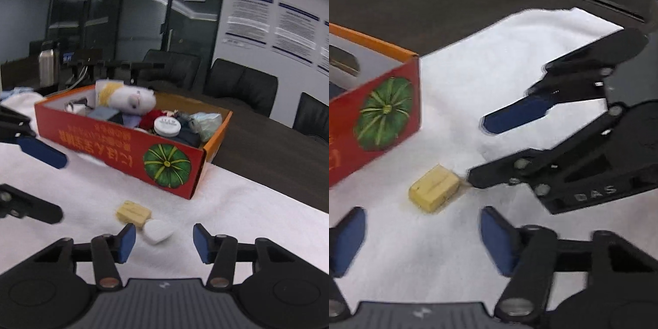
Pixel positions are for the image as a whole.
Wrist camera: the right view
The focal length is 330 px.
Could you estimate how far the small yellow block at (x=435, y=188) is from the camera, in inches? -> Around 8.4 inches.
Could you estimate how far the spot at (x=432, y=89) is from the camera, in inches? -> Around 12.3 inches.
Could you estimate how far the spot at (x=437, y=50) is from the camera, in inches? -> Around 15.6 inches.
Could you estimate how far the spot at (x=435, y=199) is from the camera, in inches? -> Around 8.2 inches.
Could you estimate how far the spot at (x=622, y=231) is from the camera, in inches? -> Around 8.5 inches.
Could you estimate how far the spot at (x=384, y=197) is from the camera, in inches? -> Around 8.3 inches.
